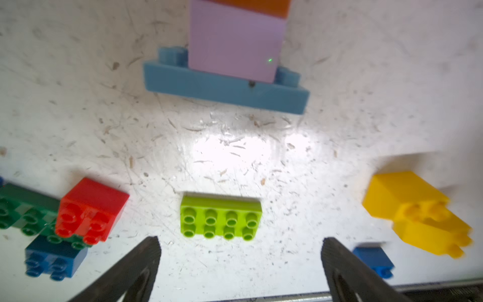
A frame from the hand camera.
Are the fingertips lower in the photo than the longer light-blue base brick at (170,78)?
Yes.
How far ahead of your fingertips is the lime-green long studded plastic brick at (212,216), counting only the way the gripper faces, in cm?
Approx. 2.9 cm.
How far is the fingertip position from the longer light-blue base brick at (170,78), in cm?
Looks like 8.7 cm.
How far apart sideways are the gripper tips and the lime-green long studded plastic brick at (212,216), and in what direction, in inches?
Should be 0.8 in left.
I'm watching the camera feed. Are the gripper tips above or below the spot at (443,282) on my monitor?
In the camera image, the gripper tips are above the spot at (443,282).
